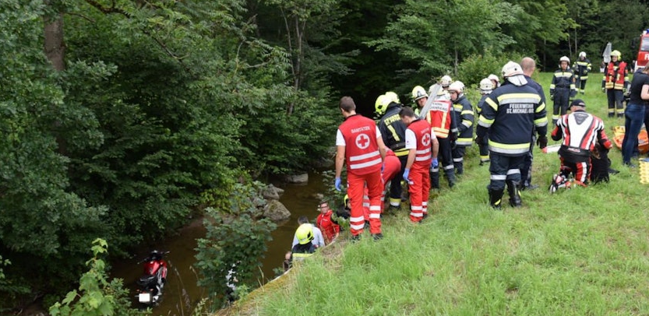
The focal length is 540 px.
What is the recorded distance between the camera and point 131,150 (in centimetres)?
1216

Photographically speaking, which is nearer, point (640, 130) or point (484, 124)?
point (484, 124)

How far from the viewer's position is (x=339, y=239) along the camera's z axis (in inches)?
314

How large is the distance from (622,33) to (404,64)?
74.1 feet

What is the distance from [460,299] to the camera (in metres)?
4.64

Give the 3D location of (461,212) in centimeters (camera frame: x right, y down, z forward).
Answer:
(188, 74, 727)

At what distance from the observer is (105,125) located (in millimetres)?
11647

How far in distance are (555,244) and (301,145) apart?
15.5 m

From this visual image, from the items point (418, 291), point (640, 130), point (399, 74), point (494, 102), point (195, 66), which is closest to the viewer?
point (418, 291)

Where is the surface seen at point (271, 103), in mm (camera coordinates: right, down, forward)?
(-1645, -1688, 16820)

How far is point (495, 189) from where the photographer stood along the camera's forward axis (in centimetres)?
709

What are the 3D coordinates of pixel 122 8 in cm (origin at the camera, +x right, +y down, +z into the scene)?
(-426, -317, 1158)

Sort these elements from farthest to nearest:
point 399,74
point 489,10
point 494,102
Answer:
1. point 399,74
2. point 489,10
3. point 494,102

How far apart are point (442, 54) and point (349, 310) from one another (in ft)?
67.6

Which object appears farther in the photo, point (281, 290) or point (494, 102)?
point (494, 102)

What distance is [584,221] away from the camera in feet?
20.6

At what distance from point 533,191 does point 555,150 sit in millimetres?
2496

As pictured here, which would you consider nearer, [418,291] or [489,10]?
[418,291]

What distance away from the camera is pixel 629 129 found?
8482mm

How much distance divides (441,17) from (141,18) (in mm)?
15921

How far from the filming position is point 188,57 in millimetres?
11800

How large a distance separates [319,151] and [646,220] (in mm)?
15825

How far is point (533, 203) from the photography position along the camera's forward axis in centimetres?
725
